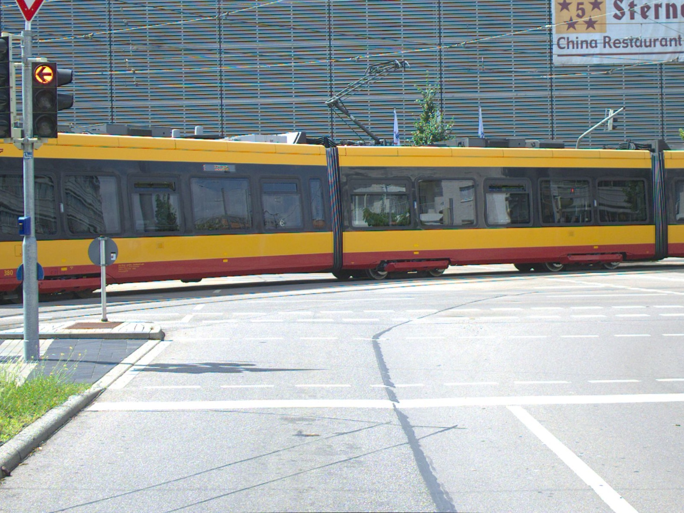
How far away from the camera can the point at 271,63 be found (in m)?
71.5

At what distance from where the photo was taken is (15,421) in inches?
402

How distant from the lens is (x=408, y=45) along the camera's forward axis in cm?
7121

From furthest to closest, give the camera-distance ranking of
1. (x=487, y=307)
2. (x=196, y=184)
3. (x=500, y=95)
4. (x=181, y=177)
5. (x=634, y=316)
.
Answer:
(x=500, y=95) > (x=196, y=184) > (x=181, y=177) > (x=487, y=307) > (x=634, y=316)

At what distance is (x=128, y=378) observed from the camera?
14418 millimetres

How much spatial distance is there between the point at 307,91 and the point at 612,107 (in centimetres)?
1486

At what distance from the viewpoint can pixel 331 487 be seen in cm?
865

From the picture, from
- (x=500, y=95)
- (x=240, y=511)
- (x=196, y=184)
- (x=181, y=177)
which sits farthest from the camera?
(x=500, y=95)

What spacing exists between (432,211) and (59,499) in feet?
96.1

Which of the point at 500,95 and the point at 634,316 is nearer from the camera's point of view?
the point at 634,316

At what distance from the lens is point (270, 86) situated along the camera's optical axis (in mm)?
71546

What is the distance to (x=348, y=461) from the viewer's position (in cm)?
960

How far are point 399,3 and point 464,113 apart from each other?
6.19 m

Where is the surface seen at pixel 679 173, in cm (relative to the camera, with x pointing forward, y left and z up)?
(4144, -956, 234)

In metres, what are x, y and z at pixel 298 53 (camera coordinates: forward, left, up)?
(71.44, 2.14, 9.83)

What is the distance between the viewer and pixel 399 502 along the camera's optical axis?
8190 millimetres

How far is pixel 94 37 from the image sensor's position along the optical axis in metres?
71.7

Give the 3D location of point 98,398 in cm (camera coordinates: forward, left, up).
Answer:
(1221, 202, -117)

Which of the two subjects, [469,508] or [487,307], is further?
[487,307]

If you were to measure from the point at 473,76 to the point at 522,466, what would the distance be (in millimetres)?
62903

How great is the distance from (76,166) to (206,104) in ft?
140

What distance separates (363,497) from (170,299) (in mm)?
20481

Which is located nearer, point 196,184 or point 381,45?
point 196,184
